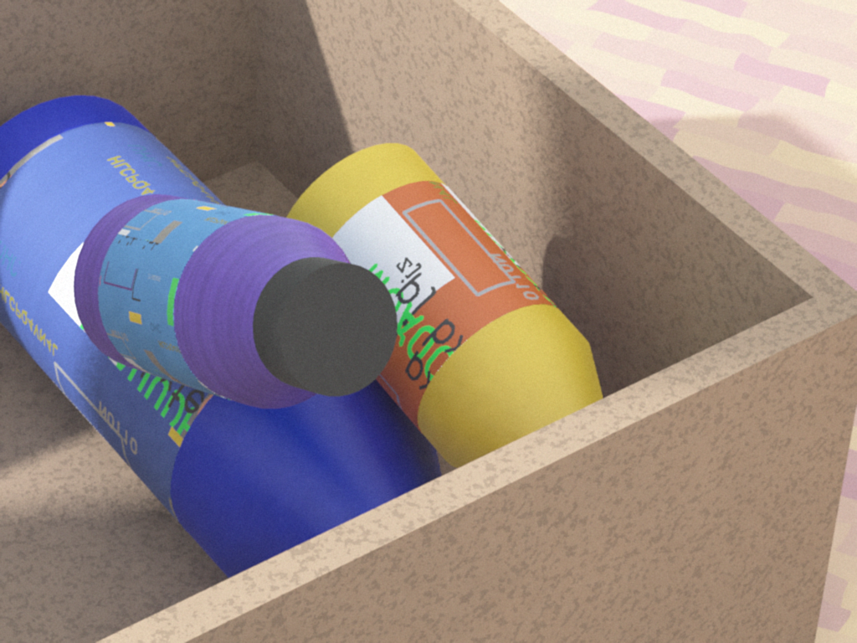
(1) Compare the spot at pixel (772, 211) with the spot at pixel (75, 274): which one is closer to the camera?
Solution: The spot at pixel (75, 274) is closer.
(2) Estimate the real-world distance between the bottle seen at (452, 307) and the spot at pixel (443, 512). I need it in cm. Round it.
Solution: It comes to 9 centimetres.
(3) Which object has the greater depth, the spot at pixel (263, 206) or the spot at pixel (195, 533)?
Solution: The more distant is the spot at pixel (263, 206).
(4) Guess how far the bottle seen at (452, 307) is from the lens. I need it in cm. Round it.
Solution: 69 centimetres.
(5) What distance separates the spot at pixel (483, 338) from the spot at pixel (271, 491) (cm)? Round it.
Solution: 7 centimetres or so.
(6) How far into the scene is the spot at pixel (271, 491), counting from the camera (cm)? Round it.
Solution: It's about 70 centimetres away.
